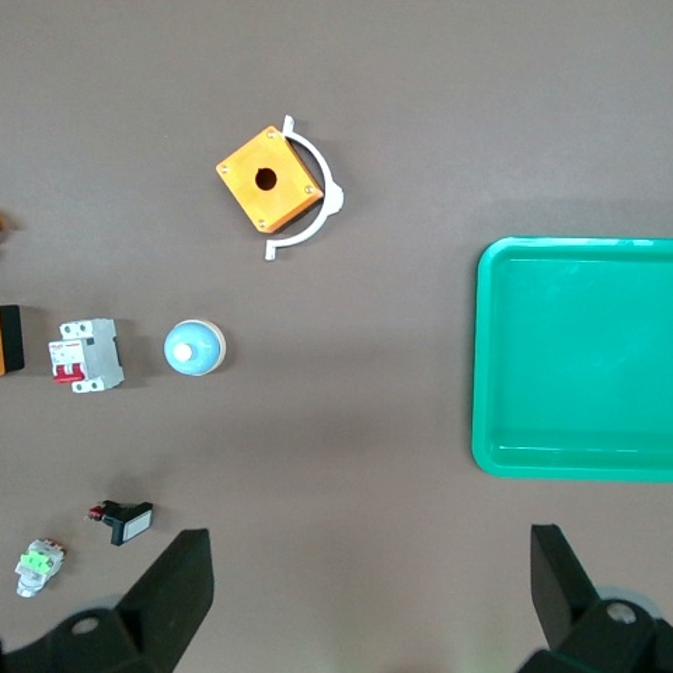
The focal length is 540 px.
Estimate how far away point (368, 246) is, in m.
0.597
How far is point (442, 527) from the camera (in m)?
0.643
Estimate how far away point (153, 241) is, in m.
0.606
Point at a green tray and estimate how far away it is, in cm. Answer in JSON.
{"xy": [490, 351], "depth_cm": 58.1}
